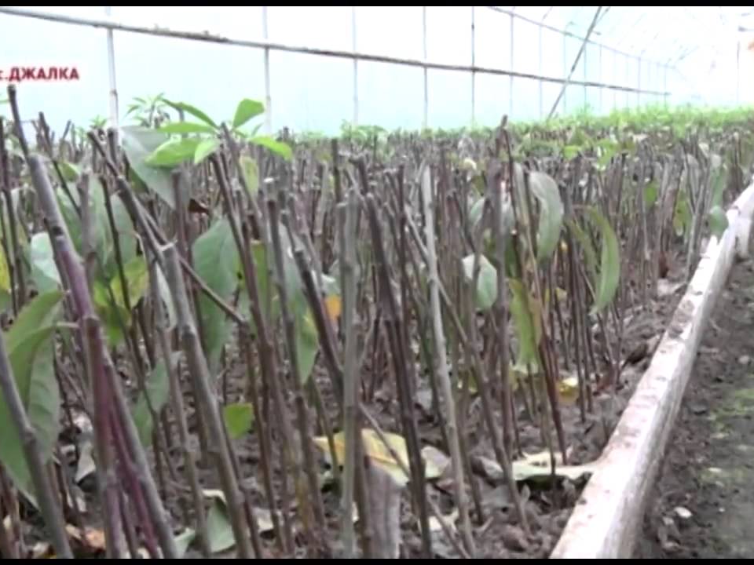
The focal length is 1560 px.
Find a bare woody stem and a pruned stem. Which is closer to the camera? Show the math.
Bare woody stem: pixel (88, 339), depth ≈ 98.6 cm
Pruned stem: pixel (442, 364), depth ≈ 127.3 cm
Depths: 98.6 < 127.3
Closer to the camera: bare woody stem
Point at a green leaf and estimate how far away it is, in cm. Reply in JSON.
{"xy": [31, 391], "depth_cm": 109.0}
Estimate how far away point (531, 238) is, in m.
1.517
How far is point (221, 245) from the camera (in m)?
1.204
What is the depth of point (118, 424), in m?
1.032
